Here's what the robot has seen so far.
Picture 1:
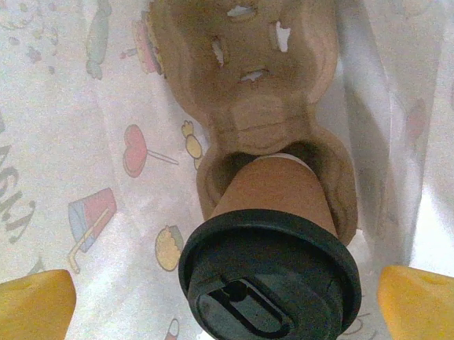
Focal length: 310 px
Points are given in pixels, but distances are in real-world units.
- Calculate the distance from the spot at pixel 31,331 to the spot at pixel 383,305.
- ~0.098 metres
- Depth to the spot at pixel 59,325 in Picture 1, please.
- ~0.088 metres
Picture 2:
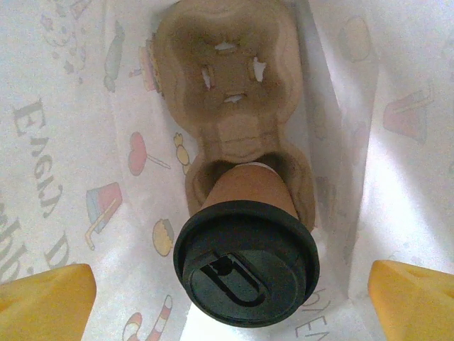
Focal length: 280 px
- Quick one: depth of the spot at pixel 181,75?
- ~0.220 metres
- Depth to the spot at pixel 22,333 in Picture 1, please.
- ~0.071 metres
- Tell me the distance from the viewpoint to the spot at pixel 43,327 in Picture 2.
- ~0.070 metres
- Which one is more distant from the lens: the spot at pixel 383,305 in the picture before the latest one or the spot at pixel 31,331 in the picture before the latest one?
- the spot at pixel 383,305 in the picture before the latest one
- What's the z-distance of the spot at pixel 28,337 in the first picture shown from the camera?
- ~0.073 metres
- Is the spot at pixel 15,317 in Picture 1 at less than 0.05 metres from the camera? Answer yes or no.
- no
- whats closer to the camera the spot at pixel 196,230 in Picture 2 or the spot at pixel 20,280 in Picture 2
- the spot at pixel 20,280 in Picture 2
